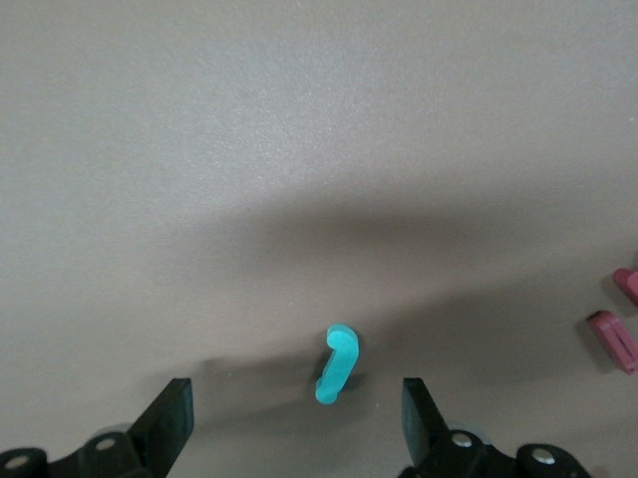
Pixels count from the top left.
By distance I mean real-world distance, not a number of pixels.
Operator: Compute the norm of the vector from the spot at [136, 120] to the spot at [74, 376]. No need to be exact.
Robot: 0.11 meters
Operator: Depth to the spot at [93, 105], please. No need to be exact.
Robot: 0.15 meters
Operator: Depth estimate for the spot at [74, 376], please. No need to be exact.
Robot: 0.17 meters
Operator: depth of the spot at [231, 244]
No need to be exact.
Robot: 0.16 meters
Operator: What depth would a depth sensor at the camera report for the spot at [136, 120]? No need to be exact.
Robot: 0.15 meters
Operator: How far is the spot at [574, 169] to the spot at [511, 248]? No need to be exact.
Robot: 0.04 meters
